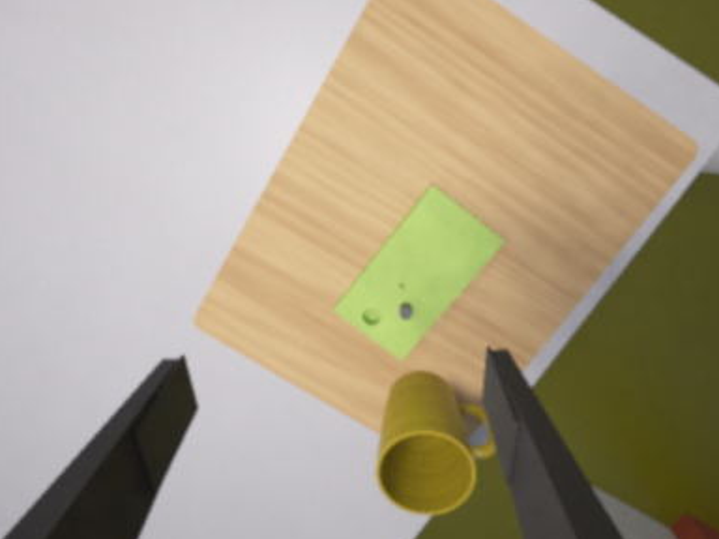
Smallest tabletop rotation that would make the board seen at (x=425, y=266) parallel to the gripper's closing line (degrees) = 51
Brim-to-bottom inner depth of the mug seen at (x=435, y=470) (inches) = 3.7
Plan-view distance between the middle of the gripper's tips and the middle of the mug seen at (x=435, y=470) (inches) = 8.4
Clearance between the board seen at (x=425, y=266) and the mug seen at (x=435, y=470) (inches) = 0.8
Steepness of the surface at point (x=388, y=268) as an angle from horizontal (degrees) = 0
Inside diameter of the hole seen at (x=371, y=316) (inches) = 0.7
